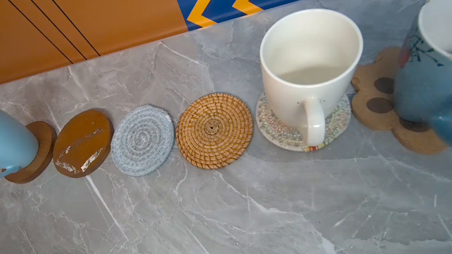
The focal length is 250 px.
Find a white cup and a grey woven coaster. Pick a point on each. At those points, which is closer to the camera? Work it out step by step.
White cup: at (312, 42), depth ≈ 24.7 cm
Grey woven coaster: at (143, 136), depth ≈ 36.5 cm
Comparison: 24.7 < 36.5
Closer to the camera: white cup
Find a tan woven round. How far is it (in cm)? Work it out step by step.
Position in the image: (215, 124)
Edges: (186, 159), (243, 102)
Size in pixels = √((243 - 186)² + (159 - 102)²) = 81 px
True size ≈ 10.6 cm
Depth = focal length × true size / size in pixels = 250 × 10.6 / 81 = 32.7 cm
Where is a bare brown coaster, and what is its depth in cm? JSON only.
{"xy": [373, 78], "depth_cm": 28.9}
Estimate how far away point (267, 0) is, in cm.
41.2
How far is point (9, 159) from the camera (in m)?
0.377
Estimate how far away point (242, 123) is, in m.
0.321
